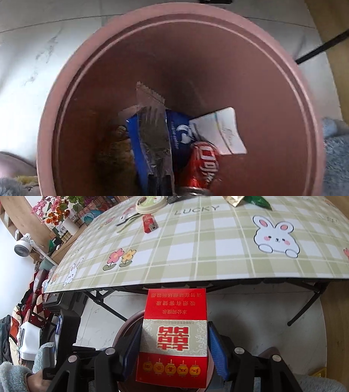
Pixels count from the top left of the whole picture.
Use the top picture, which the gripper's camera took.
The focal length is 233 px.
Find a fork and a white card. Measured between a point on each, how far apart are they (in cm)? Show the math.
Fork: pixel (155, 142), depth ~ 14.0 cm
White card: pixel (221, 130), depth ~ 33.8 cm
Gap across the image ~ 9.7 cm
Depth gap = 33.8 - 14.0 = 19.8 cm
Total distance = sqrt(gap across the image**2 + depth gap**2) = sqrt(9.7**2 + 19.8**2) = 22.0 cm
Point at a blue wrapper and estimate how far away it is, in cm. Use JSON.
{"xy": [177, 130], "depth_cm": 38.9}
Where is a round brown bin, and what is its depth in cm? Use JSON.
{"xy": [254, 112], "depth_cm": 27.9}
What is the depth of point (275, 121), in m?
0.249
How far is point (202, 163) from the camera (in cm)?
33.7
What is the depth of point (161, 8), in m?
0.177
